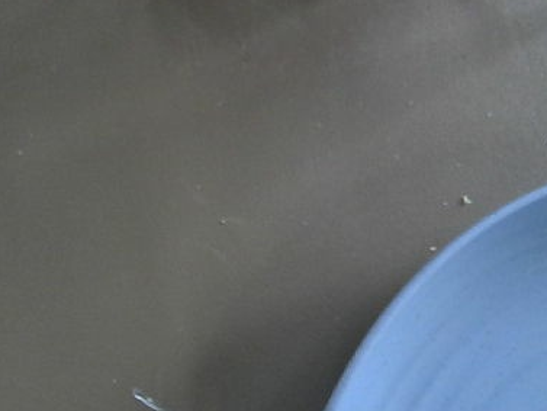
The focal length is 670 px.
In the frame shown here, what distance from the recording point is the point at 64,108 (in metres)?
0.18

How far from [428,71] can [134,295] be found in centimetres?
10.8

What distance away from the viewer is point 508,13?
0.21 meters

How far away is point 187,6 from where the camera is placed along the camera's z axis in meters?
0.19

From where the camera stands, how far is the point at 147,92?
186mm

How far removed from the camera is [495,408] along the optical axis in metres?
0.19

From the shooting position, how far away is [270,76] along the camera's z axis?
19.3 centimetres

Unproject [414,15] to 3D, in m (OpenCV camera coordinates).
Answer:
(0.043, -0.058, 0.204)

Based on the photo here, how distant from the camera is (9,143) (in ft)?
0.58

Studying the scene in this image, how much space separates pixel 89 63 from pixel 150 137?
1.02 inches

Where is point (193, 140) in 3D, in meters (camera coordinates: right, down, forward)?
(-0.022, -0.018, 0.187)

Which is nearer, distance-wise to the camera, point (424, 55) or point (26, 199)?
point (26, 199)

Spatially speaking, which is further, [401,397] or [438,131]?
[438,131]

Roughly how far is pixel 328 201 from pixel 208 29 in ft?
0.20

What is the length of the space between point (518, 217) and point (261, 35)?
0.287 feet

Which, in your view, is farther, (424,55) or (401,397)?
(424,55)

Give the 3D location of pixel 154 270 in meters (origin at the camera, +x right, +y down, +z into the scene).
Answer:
(-0.031, 0.017, 0.180)

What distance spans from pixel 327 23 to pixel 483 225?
7.6 centimetres

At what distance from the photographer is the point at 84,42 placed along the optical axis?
185mm

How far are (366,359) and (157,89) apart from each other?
0.299 ft

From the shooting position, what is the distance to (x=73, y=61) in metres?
0.18
